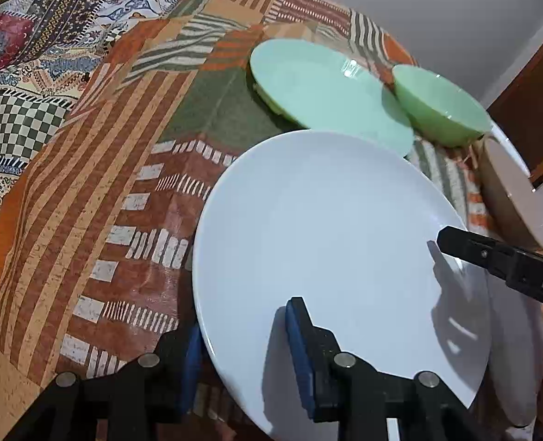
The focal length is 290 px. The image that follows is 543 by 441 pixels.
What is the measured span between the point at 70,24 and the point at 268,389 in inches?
29.81

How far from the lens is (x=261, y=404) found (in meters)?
0.091

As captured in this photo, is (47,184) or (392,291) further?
(47,184)

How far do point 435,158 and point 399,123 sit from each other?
0.056 m

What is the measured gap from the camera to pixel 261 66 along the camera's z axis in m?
0.236

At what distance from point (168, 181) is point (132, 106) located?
111 millimetres

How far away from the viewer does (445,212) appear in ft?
0.596

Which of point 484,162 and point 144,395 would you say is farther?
point 484,162

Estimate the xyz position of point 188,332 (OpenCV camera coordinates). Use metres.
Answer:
(-0.028, 0.039, 0.090)

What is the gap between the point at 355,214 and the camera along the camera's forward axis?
6.47 inches

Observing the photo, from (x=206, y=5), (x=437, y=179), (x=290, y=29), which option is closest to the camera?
(x=437, y=179)

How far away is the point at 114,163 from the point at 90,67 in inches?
12.59

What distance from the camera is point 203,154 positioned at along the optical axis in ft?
0.566

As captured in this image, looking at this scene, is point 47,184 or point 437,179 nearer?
point 47,184

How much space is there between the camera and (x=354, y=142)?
0.579 ft

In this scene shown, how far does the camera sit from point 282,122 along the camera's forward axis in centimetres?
21.7

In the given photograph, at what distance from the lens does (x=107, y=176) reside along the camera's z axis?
0.176 metres

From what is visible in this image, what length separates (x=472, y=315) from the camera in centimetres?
14.7

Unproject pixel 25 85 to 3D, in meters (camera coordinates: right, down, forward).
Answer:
(-0.362, -0.213, 0.269)

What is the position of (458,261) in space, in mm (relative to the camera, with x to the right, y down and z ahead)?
(134, 27, 169)

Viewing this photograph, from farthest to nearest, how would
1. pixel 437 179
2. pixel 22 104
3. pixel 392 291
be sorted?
pixel 22 104, pixel 437 179, pixel 392 291

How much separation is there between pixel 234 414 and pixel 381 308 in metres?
0.093

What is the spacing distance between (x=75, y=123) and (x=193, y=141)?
0.142 meters
